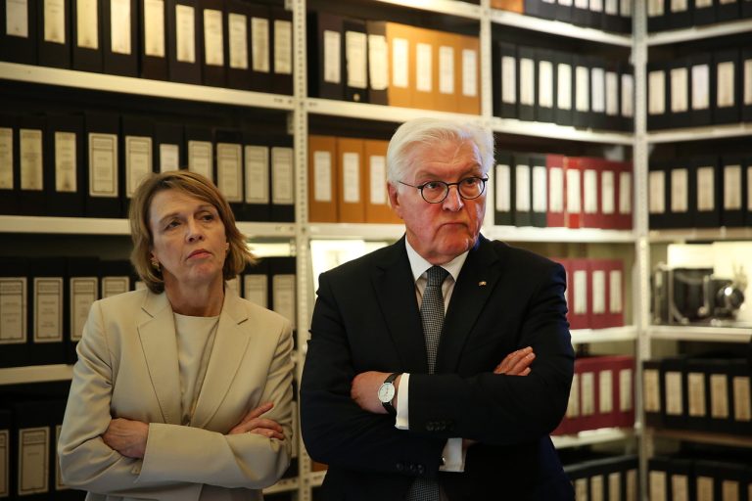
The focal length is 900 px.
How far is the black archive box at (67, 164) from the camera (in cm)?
283.8
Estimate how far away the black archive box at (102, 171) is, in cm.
290.2
